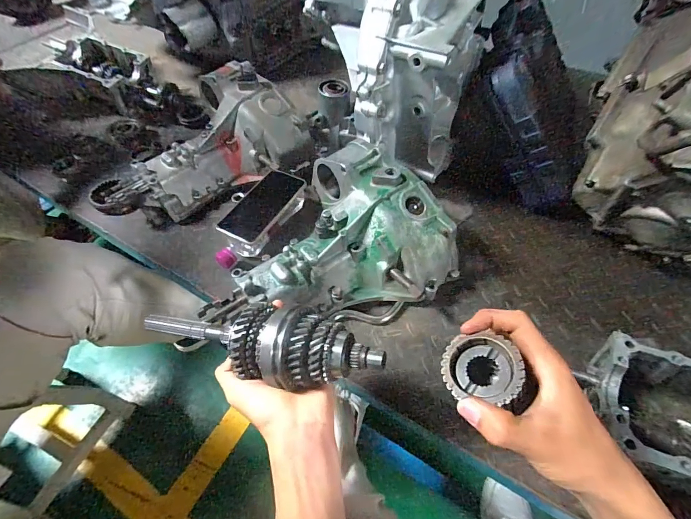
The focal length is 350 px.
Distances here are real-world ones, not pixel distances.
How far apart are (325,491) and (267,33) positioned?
1006 mm

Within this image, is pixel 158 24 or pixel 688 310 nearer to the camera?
pixel 688 310

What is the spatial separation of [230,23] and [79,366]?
3.884 ft

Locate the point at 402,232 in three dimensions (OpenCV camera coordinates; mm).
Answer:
(81, -38, 494)

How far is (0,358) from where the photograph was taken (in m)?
0.496

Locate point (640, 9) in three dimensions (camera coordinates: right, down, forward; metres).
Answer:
(0.500, -0.425, 0.589)

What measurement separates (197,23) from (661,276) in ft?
3.583

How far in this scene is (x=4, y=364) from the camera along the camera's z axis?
0.503m

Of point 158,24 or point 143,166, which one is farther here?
point 158,24

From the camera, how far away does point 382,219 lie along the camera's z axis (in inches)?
19.55

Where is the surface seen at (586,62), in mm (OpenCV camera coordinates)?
(519, -425, 746)

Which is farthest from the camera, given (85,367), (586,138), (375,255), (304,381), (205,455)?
(85,367)

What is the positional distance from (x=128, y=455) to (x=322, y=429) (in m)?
1.076

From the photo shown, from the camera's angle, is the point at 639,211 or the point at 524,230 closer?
the point at 639,211

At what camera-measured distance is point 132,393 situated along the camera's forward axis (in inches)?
44.68

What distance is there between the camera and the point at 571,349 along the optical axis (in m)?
0.528

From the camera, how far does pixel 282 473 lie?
301 millimetres

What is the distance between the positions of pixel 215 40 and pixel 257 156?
0.425m

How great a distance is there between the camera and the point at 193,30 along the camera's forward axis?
830 millimetres

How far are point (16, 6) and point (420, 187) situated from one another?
154.6 cm

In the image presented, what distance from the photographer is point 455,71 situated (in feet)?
1.675

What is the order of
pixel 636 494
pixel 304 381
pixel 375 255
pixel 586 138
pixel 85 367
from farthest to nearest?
pixel 85 367 → pixel 586 138 → pixel 375 255 → pixel 304 381 → pixel 636 494

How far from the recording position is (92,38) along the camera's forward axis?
84.4cm
